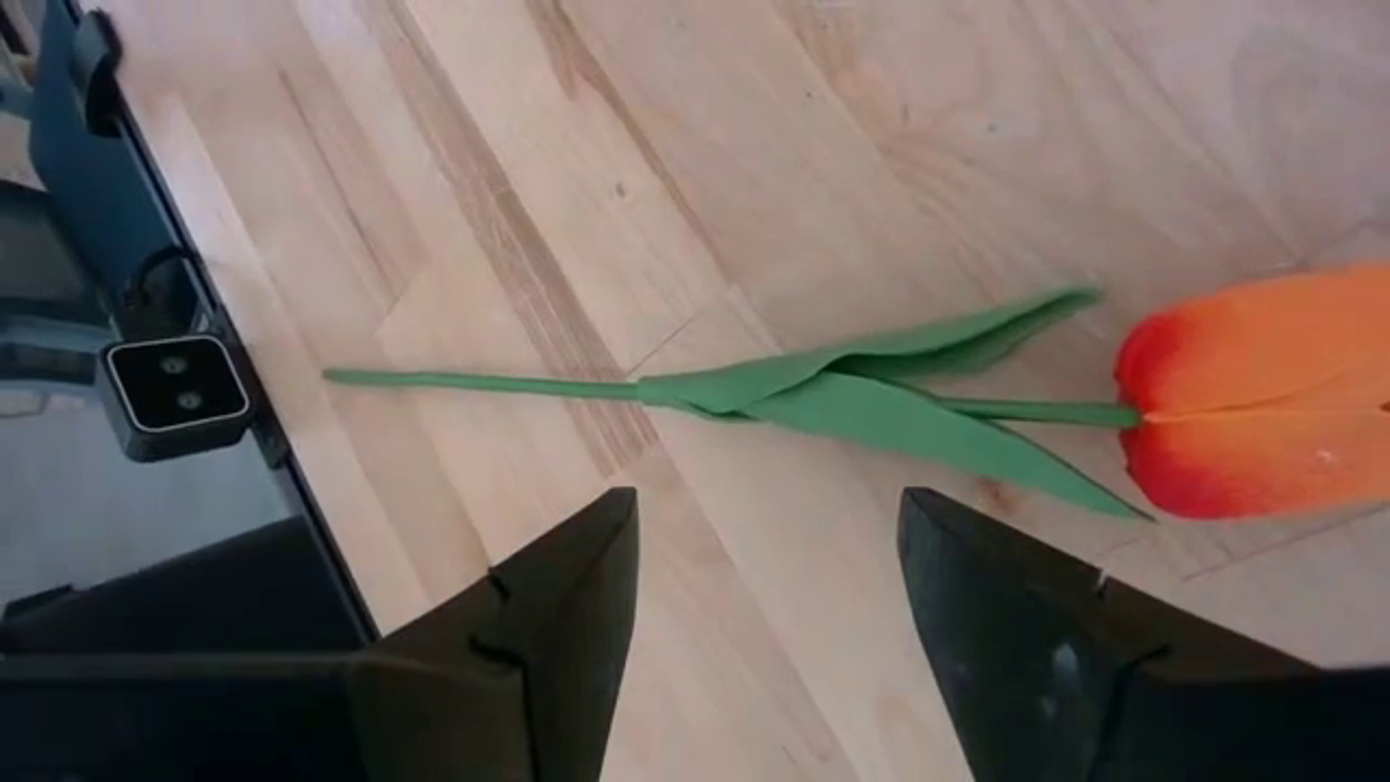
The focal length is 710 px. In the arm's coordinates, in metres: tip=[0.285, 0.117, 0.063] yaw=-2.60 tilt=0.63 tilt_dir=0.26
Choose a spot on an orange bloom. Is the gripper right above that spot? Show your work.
Orange bloom: at (1252, 370)
Going straight down, the gripper lands at: (900, 436)
Error right in the image ≈ 0.060 m
Error up in the image ≈ 0.022 m
Image right, in the arm's axes = (cos(yaw), sin(yaw)) = (cos(-2.60), sin(-2.60)) = (-0.857, -0.516)
Image up, in the arm's axes = (-sin(yaw), cos(yaw)) = (0.516, -0.857)
Move = error right * image right + error up * image up = 0.060 * (-0.857, -0.516) + 0.022 * (0.516, -0.857) = (-0.040, -0.050) m
New position = tip + move = (0.285, 0.117) + (-0.040, -0.050) = (0.245, 0.067) m
Distance to move = sqrt((-0.040)^2 + (-0.050)^2) = 0.064 m
Lined up (within 0.02 m)? 0.064 >= 0.02, so no
